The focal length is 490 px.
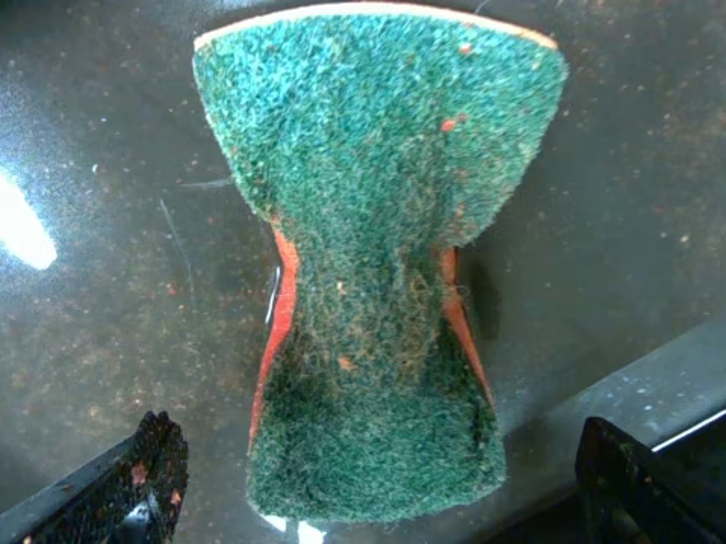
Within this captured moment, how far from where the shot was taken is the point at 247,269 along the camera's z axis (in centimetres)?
11.1

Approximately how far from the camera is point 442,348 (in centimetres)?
8.5

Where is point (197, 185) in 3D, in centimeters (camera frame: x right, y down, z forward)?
(-3.5, -1.8, 10.4)

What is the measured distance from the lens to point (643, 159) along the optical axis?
0.354ft

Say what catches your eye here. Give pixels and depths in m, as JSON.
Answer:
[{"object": "sponge", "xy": [372, 227], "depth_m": 0.076}, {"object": "black tray", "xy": [684, 197], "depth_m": 0.112}]

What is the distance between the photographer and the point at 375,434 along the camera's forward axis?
0.291ft

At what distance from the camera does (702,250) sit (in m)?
0.117

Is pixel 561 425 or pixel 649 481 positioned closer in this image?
pixel 649 481

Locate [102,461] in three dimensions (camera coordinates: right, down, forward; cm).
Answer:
(-4.0, 2.9, 7.6)

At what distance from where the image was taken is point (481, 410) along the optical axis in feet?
0.296

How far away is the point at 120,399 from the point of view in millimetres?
121

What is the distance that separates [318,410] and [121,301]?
0.181ft

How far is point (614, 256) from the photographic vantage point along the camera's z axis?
11.6 centimetres

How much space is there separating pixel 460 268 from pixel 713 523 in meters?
0.068

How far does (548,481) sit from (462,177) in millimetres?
106

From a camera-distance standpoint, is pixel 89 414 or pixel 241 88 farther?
pixel 89 414

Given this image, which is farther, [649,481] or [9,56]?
[9,56]

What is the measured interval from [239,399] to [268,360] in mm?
37
